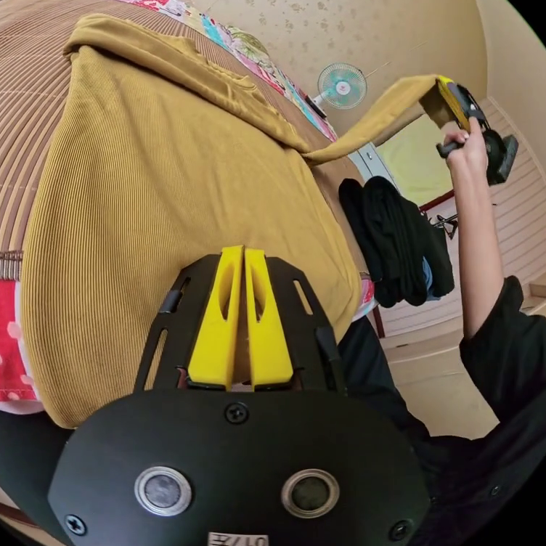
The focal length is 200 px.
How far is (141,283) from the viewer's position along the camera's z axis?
0.307ft

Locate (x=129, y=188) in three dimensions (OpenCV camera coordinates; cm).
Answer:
(-8.8, -5.1, 9.9)

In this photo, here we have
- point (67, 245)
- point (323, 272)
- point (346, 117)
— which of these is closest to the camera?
point (67, 245)

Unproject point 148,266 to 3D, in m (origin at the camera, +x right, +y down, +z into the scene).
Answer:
(-0.068, -0.002, 0.100)

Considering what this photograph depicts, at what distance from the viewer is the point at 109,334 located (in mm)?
73

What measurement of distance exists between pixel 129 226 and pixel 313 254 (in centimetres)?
23.4

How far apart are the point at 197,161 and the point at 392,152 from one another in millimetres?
2773

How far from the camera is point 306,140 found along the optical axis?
0.60 m

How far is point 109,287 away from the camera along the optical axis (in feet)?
0.26

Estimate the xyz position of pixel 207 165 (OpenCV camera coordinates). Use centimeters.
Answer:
(-6.3, -10.5, 17.6)

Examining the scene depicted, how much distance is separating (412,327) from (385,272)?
240.1 centimetres

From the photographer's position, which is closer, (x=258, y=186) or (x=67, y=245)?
(x=67, y=245)

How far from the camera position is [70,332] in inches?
2.25

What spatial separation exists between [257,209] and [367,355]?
48.9cm

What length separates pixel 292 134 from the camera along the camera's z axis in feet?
1.31

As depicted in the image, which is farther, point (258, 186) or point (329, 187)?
point (329, 187)

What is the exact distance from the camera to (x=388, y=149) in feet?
6.75

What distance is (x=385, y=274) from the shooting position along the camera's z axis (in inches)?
21.09

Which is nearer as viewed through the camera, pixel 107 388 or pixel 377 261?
pixel 107 388

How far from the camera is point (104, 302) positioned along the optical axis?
0.242ft

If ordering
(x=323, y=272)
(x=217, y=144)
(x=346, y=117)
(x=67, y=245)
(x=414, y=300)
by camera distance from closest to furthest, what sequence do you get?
(x=67, y=245) → (x=217, y=144) → (x=323, y=272) → (x=414, y=300) → (x=346, y=117)

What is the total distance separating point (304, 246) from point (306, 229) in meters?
0.04

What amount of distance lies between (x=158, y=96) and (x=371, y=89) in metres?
2.34
